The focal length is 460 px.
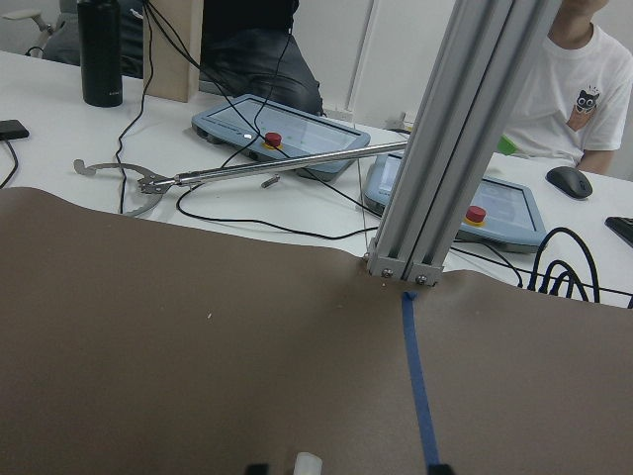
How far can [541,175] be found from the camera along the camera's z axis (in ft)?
3.46

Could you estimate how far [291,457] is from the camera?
10.69 inches

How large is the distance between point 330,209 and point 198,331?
0.43 meters

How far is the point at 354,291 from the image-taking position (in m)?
0.41

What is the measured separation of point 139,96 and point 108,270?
696 mm

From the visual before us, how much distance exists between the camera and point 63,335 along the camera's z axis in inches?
12.11

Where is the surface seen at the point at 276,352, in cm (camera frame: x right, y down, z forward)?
(-2.9, 8.2, 33.3)

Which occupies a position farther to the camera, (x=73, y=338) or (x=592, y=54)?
(x=592, y=54)

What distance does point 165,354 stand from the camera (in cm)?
31.3

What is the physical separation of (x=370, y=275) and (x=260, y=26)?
101.9 centimetres

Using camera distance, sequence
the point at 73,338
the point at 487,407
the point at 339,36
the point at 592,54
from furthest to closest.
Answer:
the point at 339,36 → the point at 592,54 → the point at 487,407 → the point at 73,338

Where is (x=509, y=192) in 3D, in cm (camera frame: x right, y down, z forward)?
(36.1, -8.7, 85.6)

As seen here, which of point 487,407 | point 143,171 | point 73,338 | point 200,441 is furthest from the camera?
point 143,171

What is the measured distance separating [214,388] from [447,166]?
0.791 ft

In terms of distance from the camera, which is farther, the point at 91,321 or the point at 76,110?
the point at 76,110

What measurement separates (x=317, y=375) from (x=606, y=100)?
4.650 feet

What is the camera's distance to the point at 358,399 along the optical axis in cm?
31.5

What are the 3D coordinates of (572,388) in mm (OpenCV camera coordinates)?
(204, 119, 365)

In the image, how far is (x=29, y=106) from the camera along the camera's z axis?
0.81 m

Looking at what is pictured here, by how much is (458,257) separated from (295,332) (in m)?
0.41

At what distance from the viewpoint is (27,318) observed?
0.31 meters

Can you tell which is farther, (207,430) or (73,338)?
(73,338)

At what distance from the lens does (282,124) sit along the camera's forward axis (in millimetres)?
906
